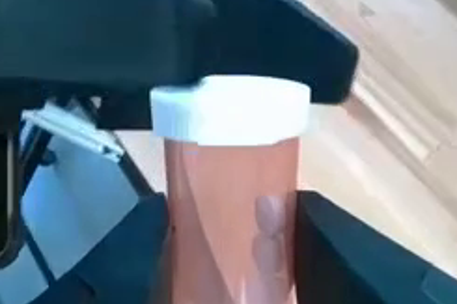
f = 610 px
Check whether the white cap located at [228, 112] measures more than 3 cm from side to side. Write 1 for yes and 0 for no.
0
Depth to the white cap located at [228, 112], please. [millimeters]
93 mm, roughly.
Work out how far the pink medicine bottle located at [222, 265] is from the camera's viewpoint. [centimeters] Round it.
Roughly 10 cm.
